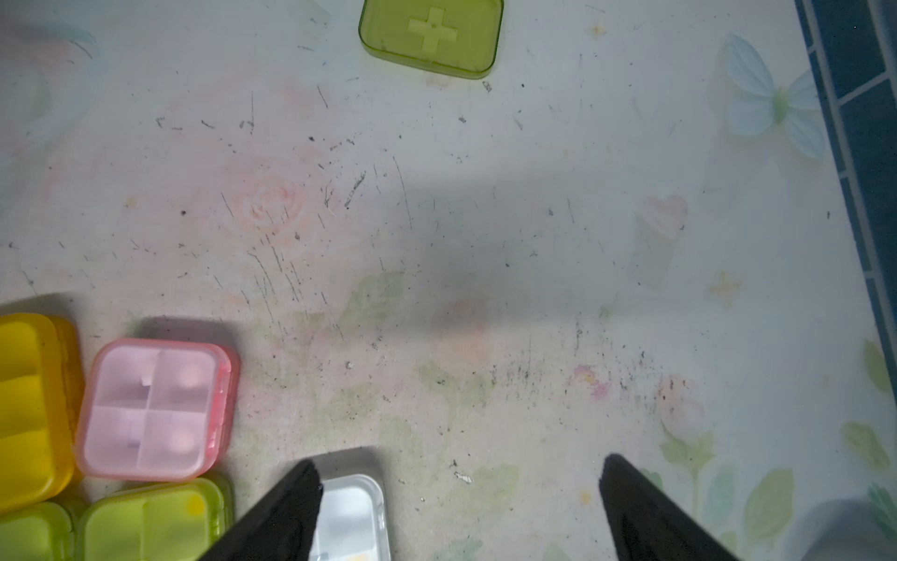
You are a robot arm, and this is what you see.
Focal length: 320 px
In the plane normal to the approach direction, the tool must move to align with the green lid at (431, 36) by 2 cm to the left and 14 cm up.
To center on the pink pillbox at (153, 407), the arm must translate left.
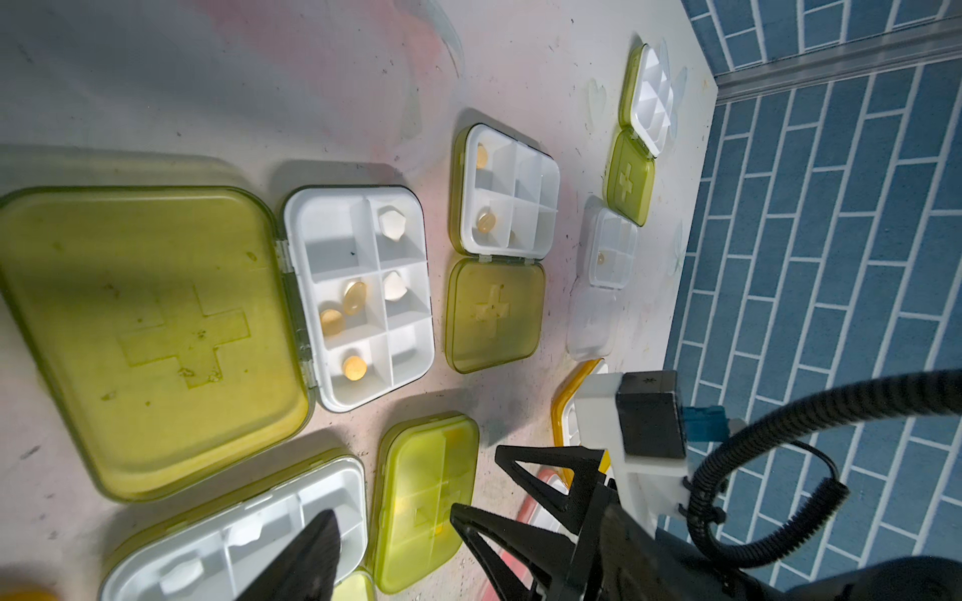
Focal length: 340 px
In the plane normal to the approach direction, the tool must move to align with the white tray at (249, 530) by 10 cm to the left and 5 cm down.
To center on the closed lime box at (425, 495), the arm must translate left.
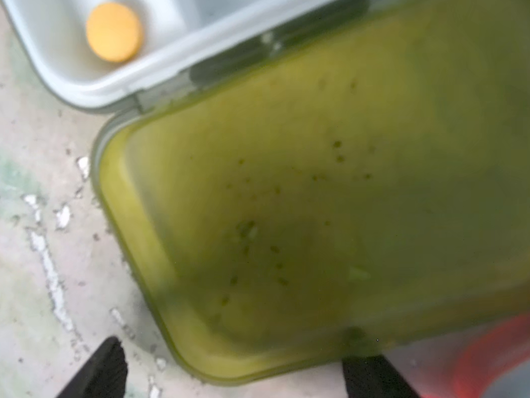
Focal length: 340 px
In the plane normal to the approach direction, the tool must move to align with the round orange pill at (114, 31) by 3 cm to the left and 8 cm up.
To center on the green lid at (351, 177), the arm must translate right.
